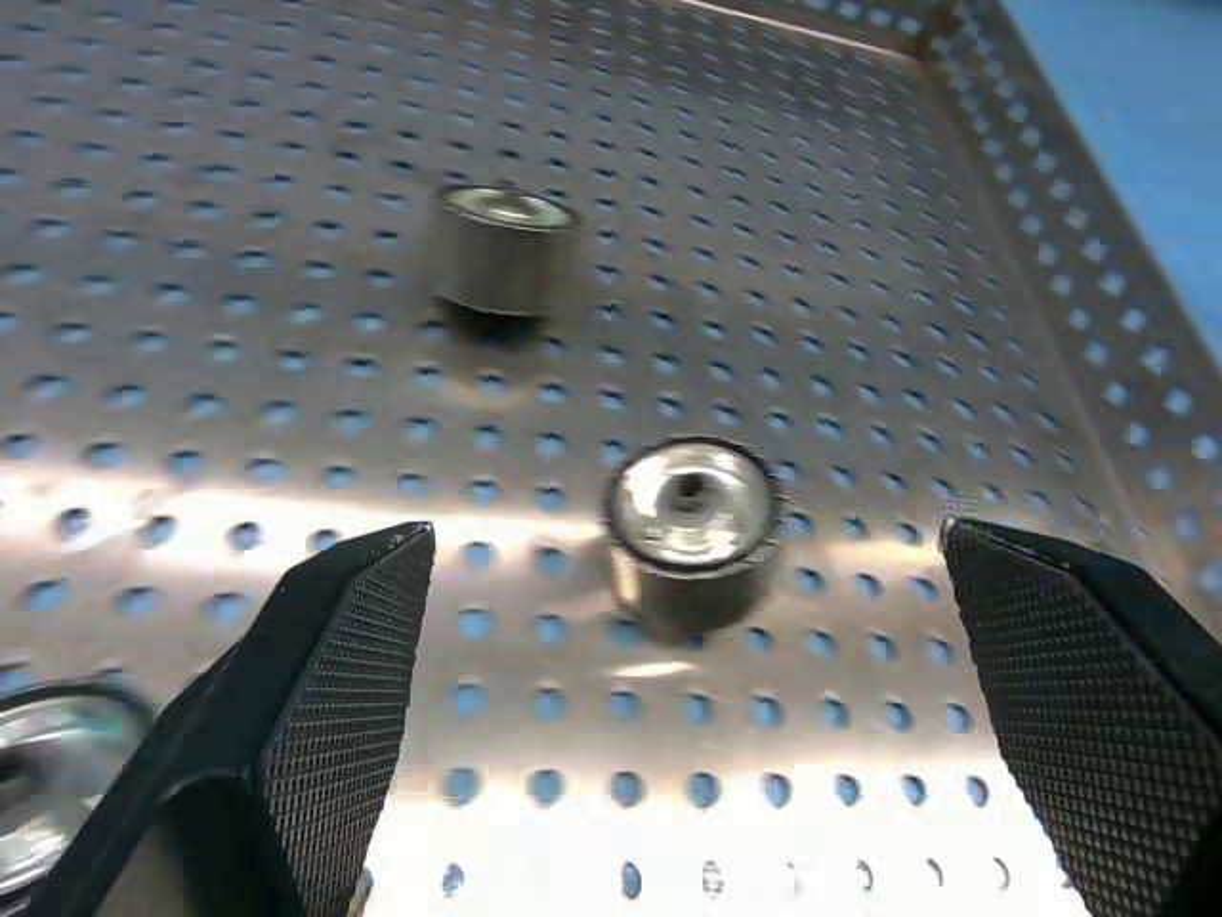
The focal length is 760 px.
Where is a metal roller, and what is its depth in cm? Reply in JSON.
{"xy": [694, 505], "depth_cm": 20.6}
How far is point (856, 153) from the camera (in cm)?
38.1
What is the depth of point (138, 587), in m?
0.181
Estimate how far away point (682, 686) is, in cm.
20.0
